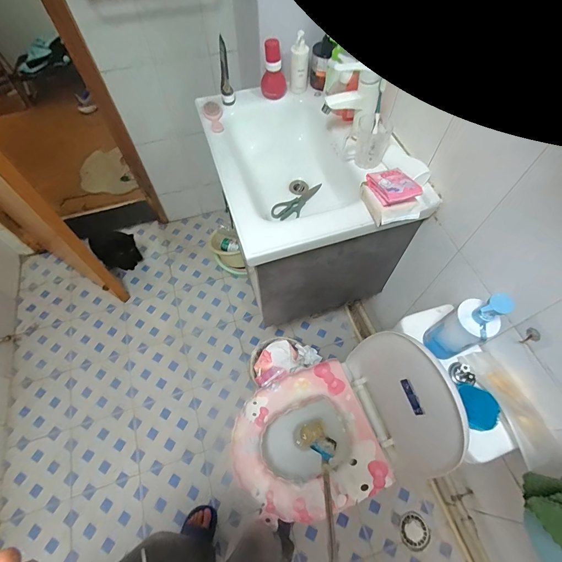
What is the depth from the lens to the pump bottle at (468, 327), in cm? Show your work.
Edge pixels: (425, 347), (512, 300)
Real span across the view ≈ 19.7 cm
Apparent span = sqrt((512 - 425)^2 + (347 - 300)^2) = 99 px
Focal length ≈ 320 px
Distance from the camera = focal length * real span / apparent span = 320 * 19.7 / 99 = 63.7 cm
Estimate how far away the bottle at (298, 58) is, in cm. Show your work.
Edge pixels: (301, 29), (298, 94)
Real span across the view ≈ 19.1 cm
Apparent span = sqrt((301 - 298)^2 + (94 - 29)^2) = 65 px
Distance from the camera = focal length * real span / apparent span = 320 * 19.1 / 65 = 94.0 cm
